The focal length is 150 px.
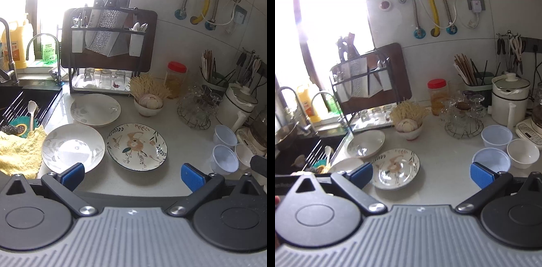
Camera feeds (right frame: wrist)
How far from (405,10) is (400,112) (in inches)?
19.50

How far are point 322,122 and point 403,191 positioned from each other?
33.59 inches

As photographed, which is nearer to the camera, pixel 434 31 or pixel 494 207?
pixel 494 207

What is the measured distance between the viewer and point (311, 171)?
0.666 m

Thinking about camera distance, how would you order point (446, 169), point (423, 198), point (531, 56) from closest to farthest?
point (423, 198)
point (446, 169)
point (531, 56)

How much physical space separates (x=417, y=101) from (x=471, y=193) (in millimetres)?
575

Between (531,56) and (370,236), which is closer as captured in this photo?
(370,236)

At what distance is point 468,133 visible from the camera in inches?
22.67

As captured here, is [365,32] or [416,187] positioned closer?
[416,187]

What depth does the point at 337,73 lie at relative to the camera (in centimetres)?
60.9

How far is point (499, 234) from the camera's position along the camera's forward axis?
36 millimetres

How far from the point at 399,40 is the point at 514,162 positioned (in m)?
0.711

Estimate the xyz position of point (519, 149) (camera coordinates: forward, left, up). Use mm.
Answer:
(417, -378, -61)

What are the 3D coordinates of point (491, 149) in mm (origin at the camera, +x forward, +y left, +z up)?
(426, -261, -53)

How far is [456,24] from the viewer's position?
21.81 inches

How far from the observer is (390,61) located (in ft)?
2.079

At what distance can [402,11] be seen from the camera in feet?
1.784

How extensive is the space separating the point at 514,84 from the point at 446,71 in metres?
0.350

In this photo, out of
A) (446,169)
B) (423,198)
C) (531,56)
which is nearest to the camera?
(423,198)

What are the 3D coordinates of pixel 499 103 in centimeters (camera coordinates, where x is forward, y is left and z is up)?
(52.5, -36.3, 12.1)

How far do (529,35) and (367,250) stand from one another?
0.984 meters

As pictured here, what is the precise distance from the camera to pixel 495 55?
2.011 ft

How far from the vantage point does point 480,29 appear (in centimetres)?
55.0
